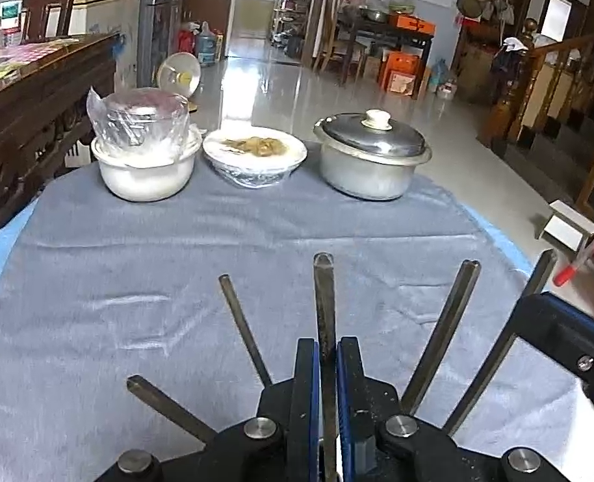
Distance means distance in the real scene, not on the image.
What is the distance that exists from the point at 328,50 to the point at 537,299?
4.711 m

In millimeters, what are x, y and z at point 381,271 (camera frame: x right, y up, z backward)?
(117, -43, -547)

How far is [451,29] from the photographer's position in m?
4.306

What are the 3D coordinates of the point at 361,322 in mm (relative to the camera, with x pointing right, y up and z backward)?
(76, -97, -464)

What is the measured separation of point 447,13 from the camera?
418.8 cm

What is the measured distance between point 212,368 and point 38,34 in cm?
143.9

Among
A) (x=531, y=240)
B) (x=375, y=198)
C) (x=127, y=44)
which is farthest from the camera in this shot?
(x=127, y=44)

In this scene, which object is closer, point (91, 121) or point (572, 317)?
point (572, 317)

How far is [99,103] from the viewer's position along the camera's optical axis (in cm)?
53.0

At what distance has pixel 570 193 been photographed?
7.272 ft

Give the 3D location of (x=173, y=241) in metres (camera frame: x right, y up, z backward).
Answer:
(-0.172, -0.001, -0.536)

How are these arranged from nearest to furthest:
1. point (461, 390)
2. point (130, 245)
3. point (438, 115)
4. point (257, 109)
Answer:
1. point (461, 390)
2. point (130, 245)
3. point (257, 109)
4. point (438, 115)

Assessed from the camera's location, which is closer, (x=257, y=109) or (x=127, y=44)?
(x=127, y=44)

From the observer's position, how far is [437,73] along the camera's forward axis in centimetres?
443.6

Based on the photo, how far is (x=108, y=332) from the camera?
15.53 inches

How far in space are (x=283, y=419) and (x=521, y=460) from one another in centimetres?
5.4

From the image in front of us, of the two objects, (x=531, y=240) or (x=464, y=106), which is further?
(x=464, y=106)

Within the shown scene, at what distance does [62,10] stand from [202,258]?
48.53 inches

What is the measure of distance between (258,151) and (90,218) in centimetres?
35.8

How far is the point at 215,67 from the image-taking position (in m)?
3.945

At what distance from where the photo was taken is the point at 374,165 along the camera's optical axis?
65.5 cm

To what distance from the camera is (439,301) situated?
51.0 cm

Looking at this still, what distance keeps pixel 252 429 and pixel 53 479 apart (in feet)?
1.025
